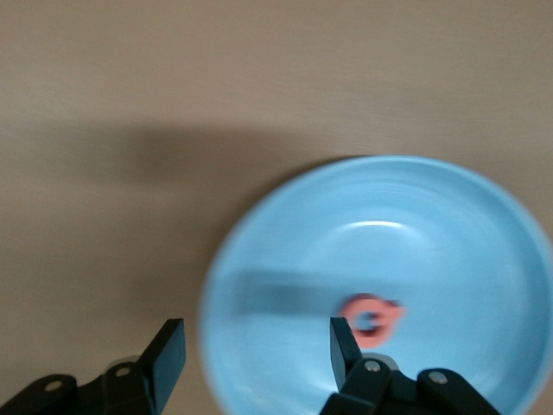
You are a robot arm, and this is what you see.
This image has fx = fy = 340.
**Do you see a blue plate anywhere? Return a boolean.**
True

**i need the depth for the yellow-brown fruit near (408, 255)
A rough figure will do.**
I can't answer that: there isn't a yellow-brown fruit in the photo.

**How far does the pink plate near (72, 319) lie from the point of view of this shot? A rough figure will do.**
I can't answer that: there isn't a pink plate in the photo.

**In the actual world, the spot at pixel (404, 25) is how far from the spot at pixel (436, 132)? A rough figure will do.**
0.06 meters.

